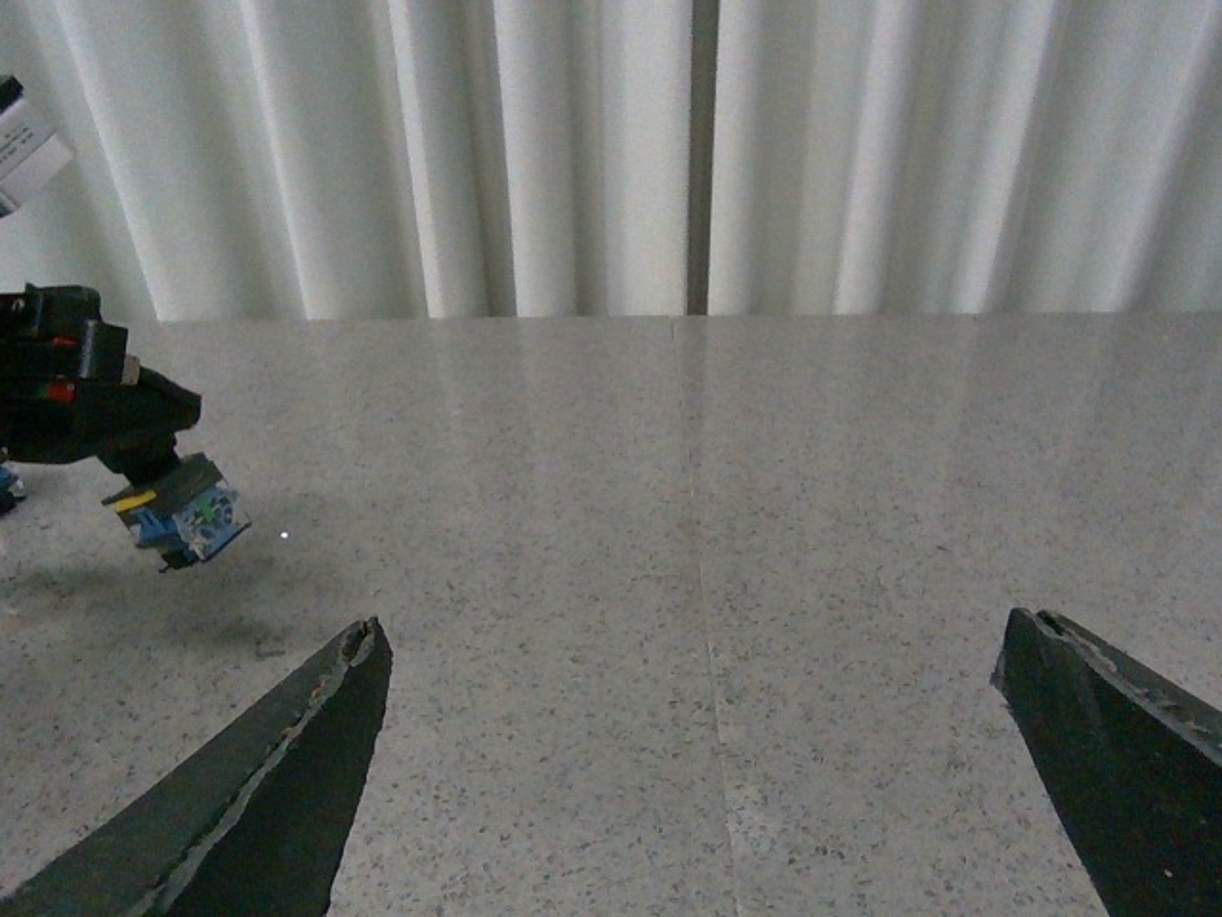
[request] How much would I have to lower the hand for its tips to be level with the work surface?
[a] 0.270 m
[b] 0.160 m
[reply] b
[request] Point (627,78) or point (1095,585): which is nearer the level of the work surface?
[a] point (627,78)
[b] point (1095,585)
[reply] b
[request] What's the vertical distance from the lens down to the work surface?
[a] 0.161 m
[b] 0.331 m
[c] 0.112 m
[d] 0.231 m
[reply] d
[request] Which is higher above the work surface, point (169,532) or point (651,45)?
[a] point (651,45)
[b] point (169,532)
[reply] a
